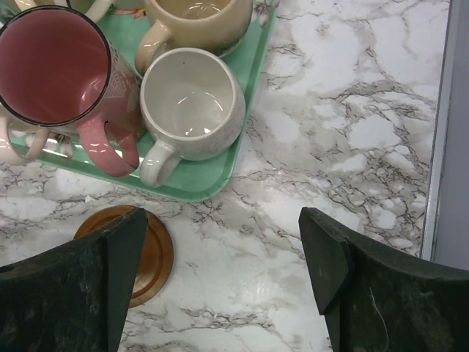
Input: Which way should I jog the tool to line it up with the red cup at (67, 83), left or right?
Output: left
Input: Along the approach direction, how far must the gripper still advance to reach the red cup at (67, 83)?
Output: approx. 16.3 centimetres
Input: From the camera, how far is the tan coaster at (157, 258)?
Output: approx. 30.7 centimetres
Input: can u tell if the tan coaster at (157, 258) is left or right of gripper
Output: left
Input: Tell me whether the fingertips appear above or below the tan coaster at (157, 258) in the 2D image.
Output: above
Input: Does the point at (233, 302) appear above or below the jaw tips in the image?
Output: below
